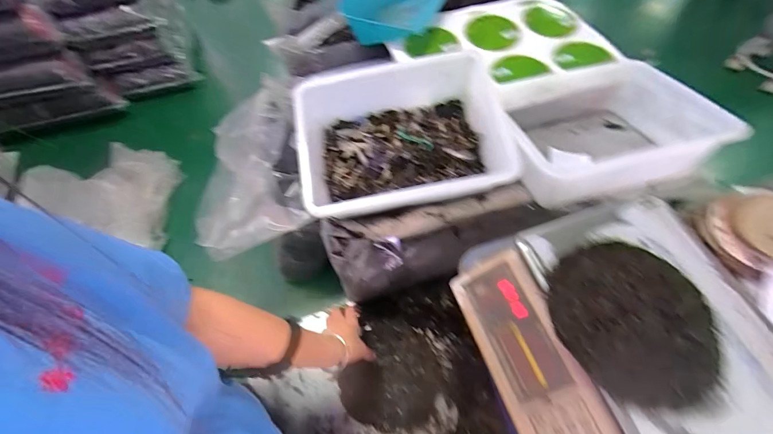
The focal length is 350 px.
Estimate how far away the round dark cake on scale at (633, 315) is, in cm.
41.2
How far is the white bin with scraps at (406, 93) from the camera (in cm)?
63.3
